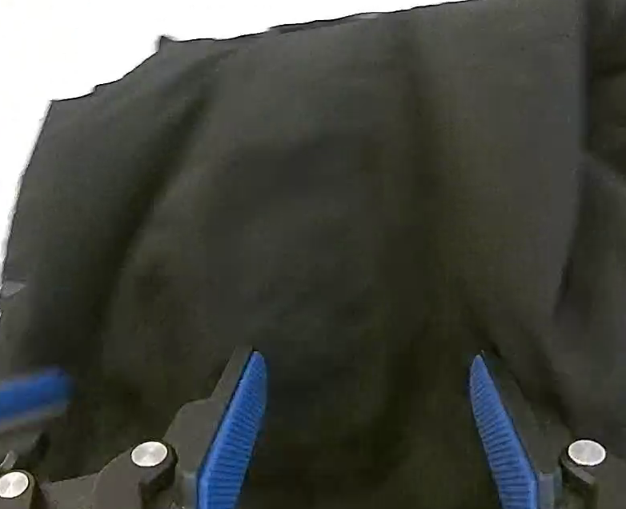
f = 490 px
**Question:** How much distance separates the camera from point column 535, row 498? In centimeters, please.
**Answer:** 6.6

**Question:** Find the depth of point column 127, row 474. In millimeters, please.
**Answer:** 72

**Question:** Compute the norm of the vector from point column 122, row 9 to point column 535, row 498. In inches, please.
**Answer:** 22.8

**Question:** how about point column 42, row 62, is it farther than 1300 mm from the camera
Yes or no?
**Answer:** no

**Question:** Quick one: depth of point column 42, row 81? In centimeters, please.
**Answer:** 49.6

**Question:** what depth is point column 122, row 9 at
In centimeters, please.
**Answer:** 48.0

